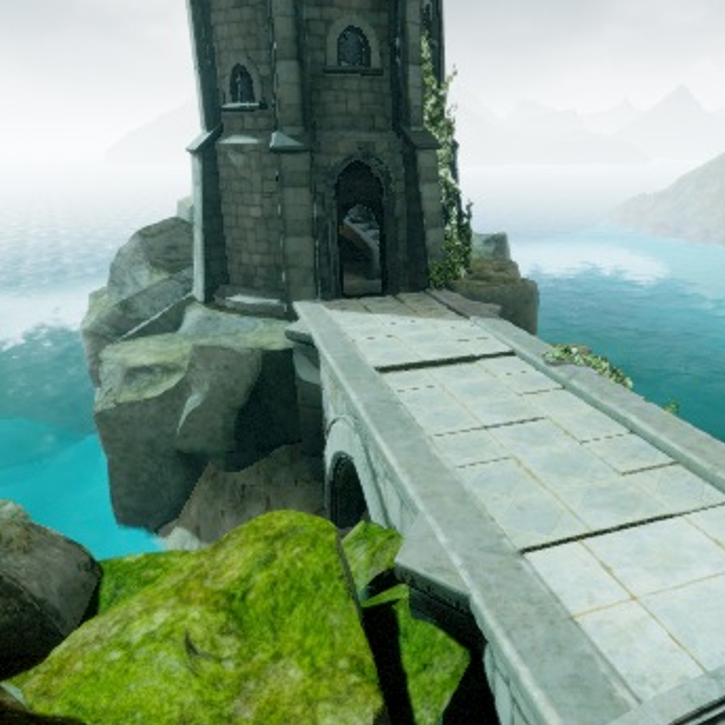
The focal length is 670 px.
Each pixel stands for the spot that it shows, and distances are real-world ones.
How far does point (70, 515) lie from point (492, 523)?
18.2 metres

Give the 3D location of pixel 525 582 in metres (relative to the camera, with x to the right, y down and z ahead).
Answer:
(1.49, 1.97, 5.96)

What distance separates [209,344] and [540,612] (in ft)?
38.7

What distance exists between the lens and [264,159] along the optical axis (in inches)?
696

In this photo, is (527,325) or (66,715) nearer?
(66,715)

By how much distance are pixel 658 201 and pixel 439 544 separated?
2875 inches

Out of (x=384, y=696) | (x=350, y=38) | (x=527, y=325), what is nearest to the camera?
(x=384, y=696)

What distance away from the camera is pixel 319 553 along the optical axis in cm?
708

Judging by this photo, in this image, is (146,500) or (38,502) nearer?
(146,500)

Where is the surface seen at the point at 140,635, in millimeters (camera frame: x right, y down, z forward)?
(-1878, 2375, 6366)

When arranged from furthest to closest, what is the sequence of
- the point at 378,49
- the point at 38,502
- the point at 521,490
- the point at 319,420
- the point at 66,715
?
1. the point at 38,502
2. the point at 378,49
3. the point at 319,420
4. the point at 521,490
5. the point at 66,715

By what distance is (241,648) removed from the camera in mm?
6340

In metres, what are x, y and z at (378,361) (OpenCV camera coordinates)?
(0.37, -0.04, 12.67)

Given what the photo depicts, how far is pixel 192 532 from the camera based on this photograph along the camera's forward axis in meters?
16.5

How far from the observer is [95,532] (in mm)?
20053

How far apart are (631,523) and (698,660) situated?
1.98 meters

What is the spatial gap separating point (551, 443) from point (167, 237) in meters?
17.4

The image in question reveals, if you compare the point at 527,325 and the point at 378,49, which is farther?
the point at 527,325

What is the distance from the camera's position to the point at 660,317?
158 ft

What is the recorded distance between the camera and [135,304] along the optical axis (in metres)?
21.6

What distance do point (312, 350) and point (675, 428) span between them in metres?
8.26

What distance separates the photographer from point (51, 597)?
754cm

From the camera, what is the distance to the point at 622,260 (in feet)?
199
